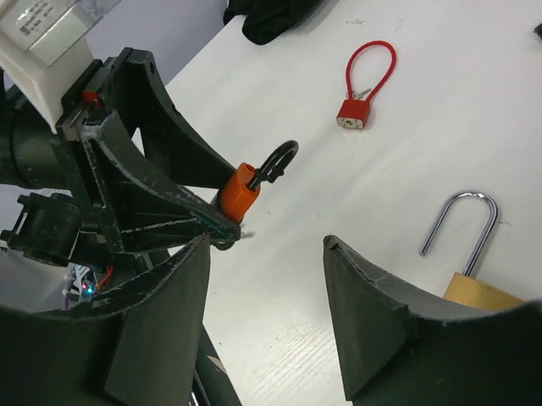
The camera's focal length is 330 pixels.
Quick check: is the brass padlock @ (466, 291) left or right of the hand in the frame?
a) right
b) left
a
Can you tell me whether moving the gripper 0.6 inches forward would leave its fingertips short of the brass padlock @ (466, 291)?
a) Yes
b) No
a
Is the straight-line separation between the shackle @ (467, 194) and the gripper's fingertips at most 22 inches?
a) Yes
b) No
a
In image coordinates, must the brass padlock @ (466, 291) move up or down to reach the shackle @ (467, 194)?
a) down
b) up
b
